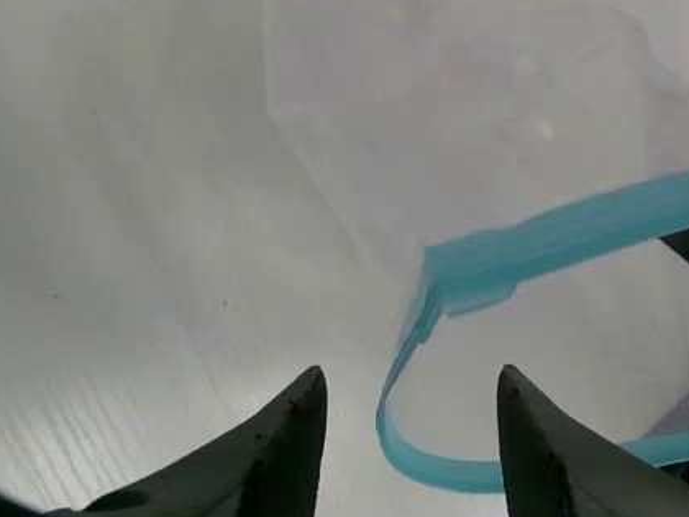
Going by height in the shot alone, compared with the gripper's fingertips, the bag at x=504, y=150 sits higher.
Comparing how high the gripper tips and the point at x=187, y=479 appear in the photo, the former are higher.
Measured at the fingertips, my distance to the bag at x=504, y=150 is 0.261 m.
